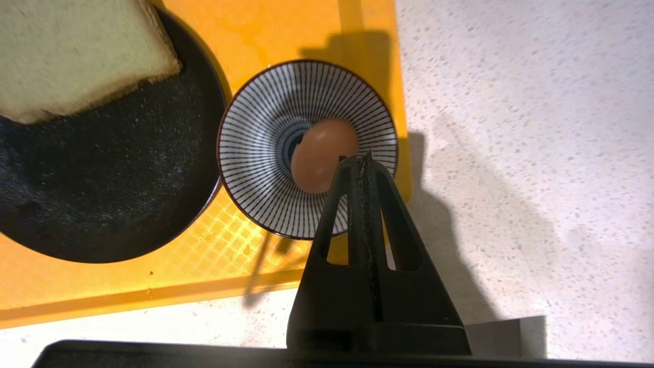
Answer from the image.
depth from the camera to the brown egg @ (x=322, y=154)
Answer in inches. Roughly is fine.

9 inches.

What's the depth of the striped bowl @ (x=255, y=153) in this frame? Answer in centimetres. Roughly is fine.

24 centimetres.

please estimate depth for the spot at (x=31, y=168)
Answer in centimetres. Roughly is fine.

25 centimetres.

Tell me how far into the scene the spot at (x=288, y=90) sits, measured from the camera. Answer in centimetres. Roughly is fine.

23 centimetres.

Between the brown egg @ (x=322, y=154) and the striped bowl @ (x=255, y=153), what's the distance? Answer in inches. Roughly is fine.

2 inches.

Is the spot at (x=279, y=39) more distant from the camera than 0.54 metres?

No.

